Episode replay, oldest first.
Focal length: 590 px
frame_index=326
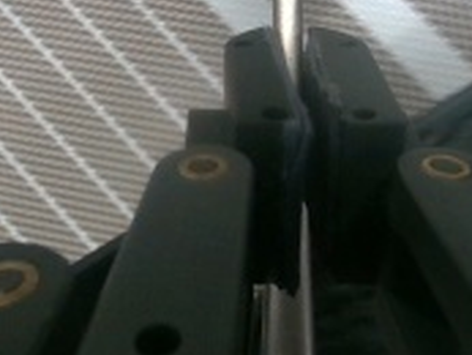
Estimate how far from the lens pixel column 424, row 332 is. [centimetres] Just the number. 7.5
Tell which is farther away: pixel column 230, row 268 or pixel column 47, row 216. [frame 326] pixel column 47, row 216
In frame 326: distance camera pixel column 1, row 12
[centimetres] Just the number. 14.9
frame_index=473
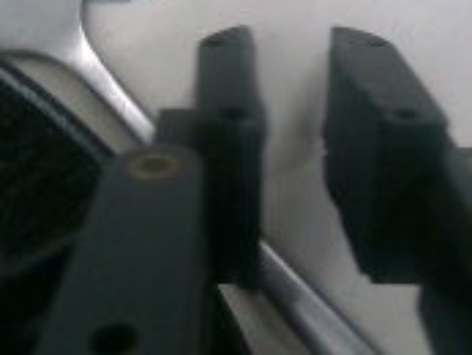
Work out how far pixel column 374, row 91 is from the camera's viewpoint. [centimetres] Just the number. 7.9
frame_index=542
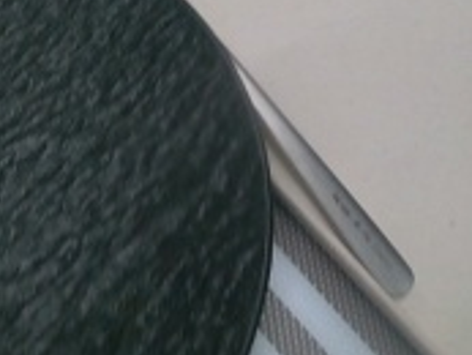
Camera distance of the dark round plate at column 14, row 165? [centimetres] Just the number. 17.1
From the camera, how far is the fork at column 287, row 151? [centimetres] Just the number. 20.0
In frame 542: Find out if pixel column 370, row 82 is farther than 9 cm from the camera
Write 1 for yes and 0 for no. 1
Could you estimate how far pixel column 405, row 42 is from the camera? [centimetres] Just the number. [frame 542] 23.0
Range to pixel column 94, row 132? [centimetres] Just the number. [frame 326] 14.9
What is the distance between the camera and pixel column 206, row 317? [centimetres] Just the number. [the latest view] 15.7
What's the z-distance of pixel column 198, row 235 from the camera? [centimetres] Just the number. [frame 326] 6.8
